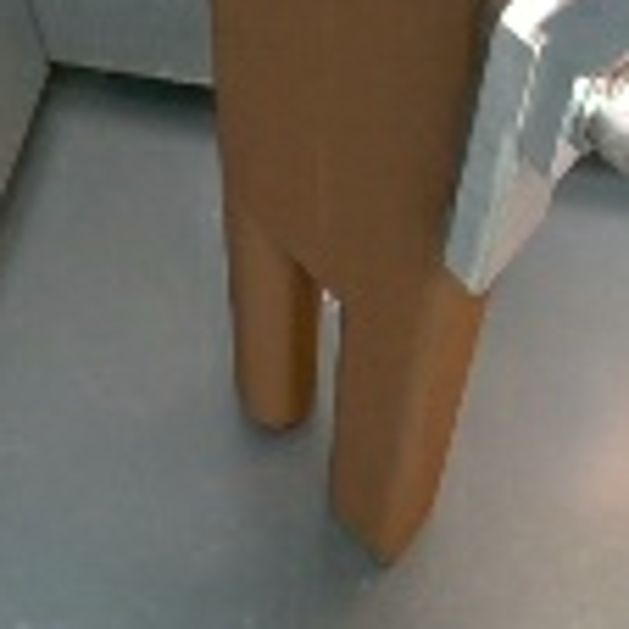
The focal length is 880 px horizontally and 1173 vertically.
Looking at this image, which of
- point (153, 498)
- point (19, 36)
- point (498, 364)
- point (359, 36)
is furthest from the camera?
point (19, 36)

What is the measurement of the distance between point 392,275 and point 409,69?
4.0 cm

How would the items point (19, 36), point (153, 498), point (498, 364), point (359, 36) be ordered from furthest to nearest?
point (19, 36) → point (498, 364) → point (153, 498) → point (359, 36)

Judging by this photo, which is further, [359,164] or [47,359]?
[47,359]

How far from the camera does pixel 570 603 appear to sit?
234 mm

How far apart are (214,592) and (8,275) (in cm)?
10.5

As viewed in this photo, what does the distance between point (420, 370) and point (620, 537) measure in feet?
0.32

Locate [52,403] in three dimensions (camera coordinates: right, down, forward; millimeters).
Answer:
(-77, 20, 256)

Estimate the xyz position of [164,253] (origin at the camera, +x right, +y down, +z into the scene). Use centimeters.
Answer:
(-4.9, -1.5, 28.0)

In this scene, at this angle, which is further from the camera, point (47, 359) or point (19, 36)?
point (19, 36)

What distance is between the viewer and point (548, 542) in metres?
0.24

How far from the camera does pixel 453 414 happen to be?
0.21m

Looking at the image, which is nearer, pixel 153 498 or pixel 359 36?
pixel 359 36

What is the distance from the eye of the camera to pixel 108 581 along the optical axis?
0.23m

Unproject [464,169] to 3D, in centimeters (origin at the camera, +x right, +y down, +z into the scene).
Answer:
(2.2, -1.6, 12.6)

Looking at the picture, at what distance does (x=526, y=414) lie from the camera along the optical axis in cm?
25.7

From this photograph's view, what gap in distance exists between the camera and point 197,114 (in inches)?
12.06

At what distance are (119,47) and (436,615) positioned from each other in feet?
0.58

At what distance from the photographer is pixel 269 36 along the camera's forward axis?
154mm

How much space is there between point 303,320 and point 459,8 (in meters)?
0.12

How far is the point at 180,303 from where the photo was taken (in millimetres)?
272

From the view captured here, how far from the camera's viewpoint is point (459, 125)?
12.9cm

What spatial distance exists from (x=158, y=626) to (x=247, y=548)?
0.092 feet
